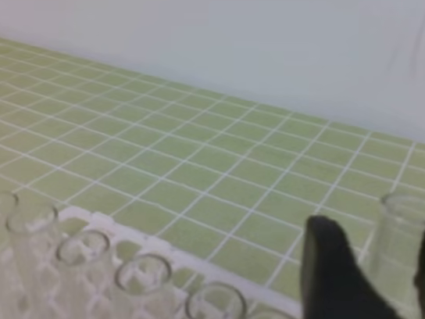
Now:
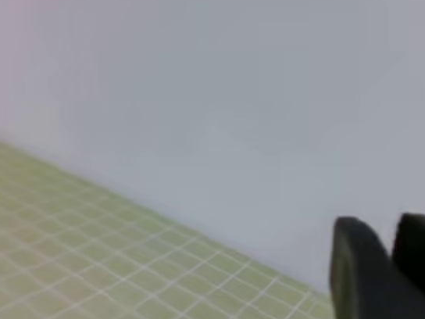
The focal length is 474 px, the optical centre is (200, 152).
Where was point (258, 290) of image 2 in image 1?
[269, 131]
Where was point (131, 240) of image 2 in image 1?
[118, 100]
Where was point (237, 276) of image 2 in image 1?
[242, 120]
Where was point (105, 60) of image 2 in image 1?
out of view
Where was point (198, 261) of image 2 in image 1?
[197, 111]
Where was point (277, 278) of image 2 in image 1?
[289, 118]
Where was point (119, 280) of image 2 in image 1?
[107, 138]
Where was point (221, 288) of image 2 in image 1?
[226, 133]
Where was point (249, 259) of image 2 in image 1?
[255, 104]
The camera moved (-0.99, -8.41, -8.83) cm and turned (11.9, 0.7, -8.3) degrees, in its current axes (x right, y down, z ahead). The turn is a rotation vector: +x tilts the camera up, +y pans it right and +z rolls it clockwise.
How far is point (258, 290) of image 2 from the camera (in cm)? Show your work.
In image 1: (269, 131)
Lens distortion: small
Without the rotation = (269, 131) rotated by (-11.9, -0.7, 8.3) degrees = (259, 240)
Parallax in y = 240 - 290 = -50 px
Pixels from centre = 240 - 152 = 88 px
Depth = (focal length * move down - pixels from centre * move ahead) / parallax = (474 * (-8.41) - 88 * (-8.83)) / (-50) = (-3986.34 - (-777.04)) / (-50) = -3209.3 / (-50) = 64.2 cm
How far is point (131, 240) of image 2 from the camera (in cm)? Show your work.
In image 1: (118, 100)
Lens distortion: small
Without the rotation = (118, 100) rotated by (-11.9, -0.7, 8.3) degrees = (114, 187)
Parallax in y = 187 - 240 = -53 px
Pixels from centre = 187 - 152 = 35 px
Depth = (focal length * move down - pixels from centre * move ahead) / parallax = (474 * (-8.41) - 35 * (-8.83)) / (-53) = (-3986.34 - (-309.05)) / (-53) = -3677.29 / (-53) = 69.4 cm
